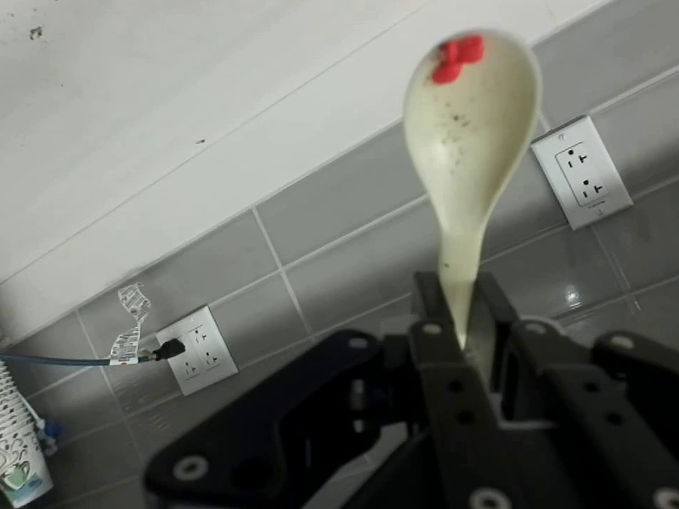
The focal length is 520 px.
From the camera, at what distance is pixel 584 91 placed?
0.57m

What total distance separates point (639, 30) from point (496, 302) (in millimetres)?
545

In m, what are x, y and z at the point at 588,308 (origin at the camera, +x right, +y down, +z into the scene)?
(0.290, 0.063, 0.593)

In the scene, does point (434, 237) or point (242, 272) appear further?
point (242, 272)

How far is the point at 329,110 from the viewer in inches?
26.67

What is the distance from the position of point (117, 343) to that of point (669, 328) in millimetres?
704

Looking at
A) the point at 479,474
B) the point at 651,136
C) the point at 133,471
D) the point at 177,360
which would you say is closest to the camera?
the point at 479,474

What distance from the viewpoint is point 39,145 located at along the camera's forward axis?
544mm

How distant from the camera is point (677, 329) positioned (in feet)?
1.85

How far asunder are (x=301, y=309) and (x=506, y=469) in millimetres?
674

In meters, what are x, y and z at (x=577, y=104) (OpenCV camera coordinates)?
(0.266, -0.167, 0.571)

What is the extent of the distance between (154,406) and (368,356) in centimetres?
84.9

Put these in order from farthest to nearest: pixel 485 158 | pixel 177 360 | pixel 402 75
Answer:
pixel 177 360, pixel 402 75, pixel 485 158

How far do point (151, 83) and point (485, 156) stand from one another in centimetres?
46.2

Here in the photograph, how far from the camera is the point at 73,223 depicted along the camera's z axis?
0.81 metres

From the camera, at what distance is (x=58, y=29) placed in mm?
389

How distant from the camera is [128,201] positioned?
819mm

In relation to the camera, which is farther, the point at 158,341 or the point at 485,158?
the point at 158,341

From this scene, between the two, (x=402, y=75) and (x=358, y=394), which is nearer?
(x=358, y=394)

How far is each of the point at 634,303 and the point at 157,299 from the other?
67.4cm

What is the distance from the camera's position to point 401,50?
0.63m

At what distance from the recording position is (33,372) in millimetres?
964

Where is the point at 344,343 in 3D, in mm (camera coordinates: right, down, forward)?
(1, 20, 118)
